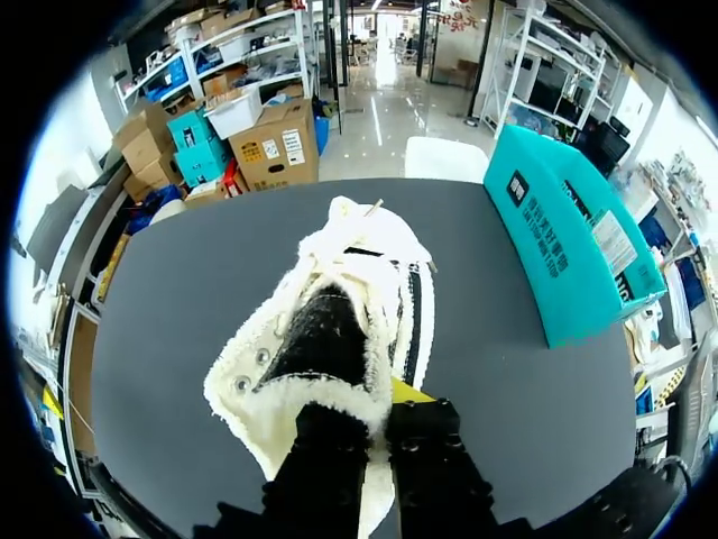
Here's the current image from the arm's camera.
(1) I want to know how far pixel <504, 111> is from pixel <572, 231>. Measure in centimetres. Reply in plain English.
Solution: About 263.2 centimetres.
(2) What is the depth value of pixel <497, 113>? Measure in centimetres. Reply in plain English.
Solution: Approximately 191.2 centimetres.
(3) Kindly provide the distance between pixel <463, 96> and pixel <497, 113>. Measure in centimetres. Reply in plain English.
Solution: Roughly 157.6 centimetres.
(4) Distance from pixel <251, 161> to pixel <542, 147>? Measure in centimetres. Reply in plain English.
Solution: Around 149.3 centimetres.
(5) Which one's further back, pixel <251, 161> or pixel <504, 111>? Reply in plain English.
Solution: Looks like pixel <504, 111>.
